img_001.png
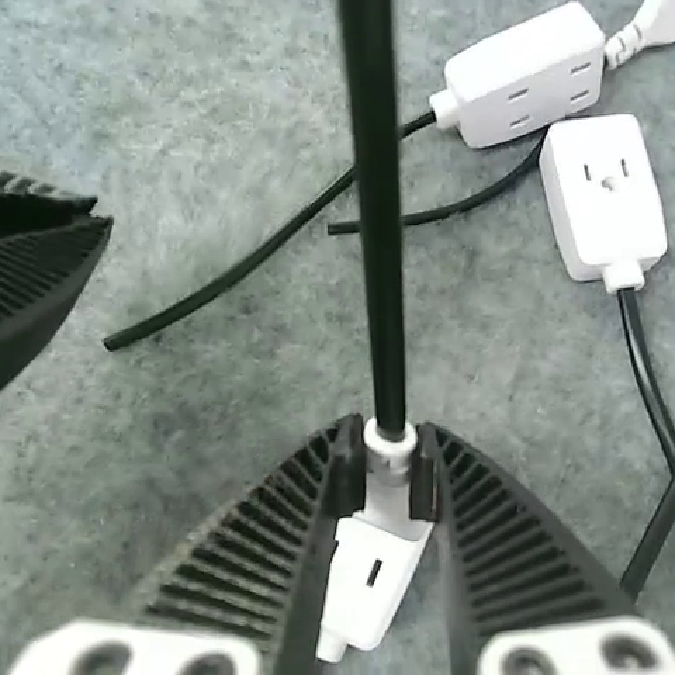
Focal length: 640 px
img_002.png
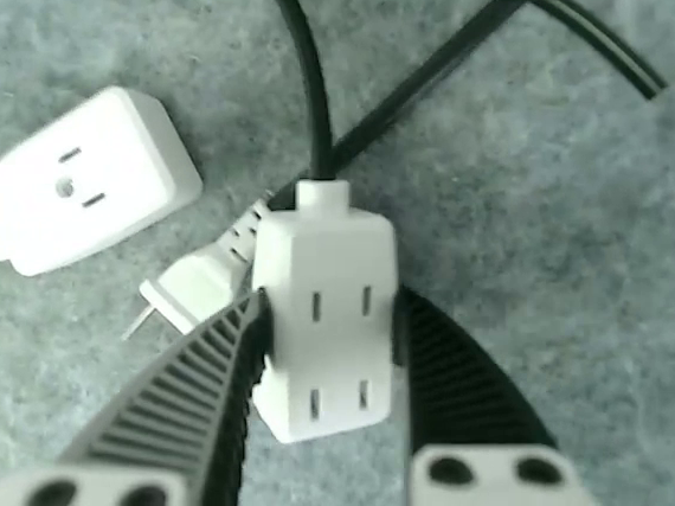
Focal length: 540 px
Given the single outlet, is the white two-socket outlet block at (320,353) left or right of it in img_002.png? right
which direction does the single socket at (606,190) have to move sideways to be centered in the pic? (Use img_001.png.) left
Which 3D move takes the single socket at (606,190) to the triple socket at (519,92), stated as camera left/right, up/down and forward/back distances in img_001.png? 1.1 inches left, 1.2 inches up, 0.1 inches forward
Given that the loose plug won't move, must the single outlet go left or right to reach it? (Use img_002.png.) right
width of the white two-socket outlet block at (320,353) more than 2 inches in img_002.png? no
